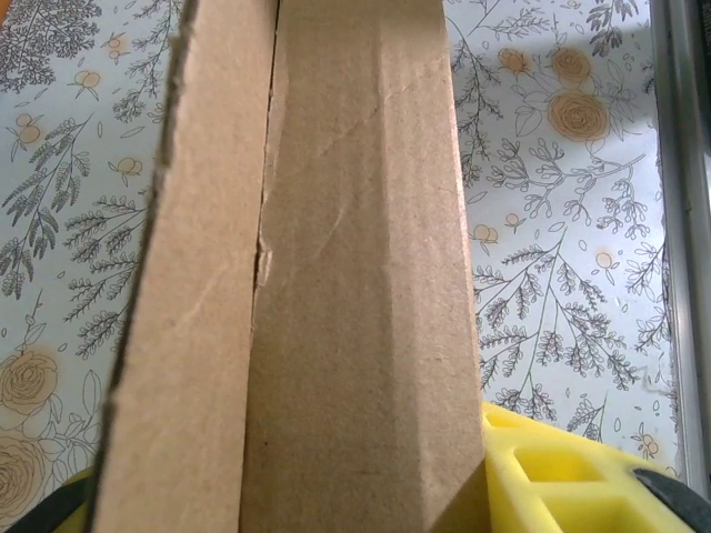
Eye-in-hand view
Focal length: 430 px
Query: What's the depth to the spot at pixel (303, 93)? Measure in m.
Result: The camera is 0.087 m from the spot at pixel (303, 93).
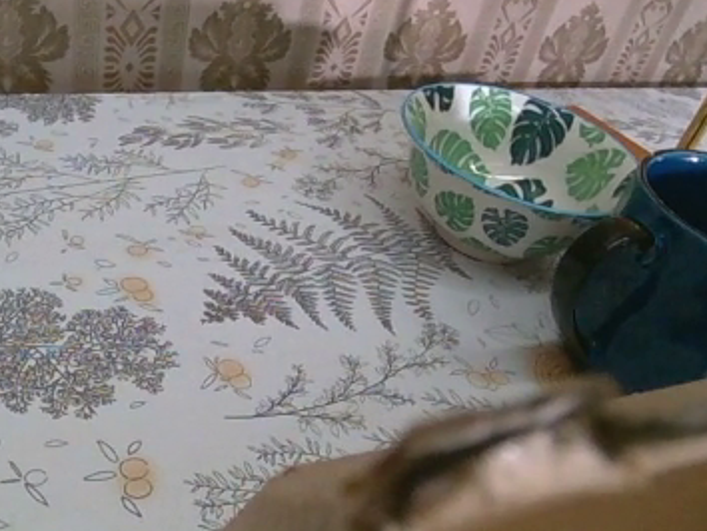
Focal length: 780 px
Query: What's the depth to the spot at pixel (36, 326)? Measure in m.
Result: The camera is 0.287 m from the spot at pixel (36, 326).
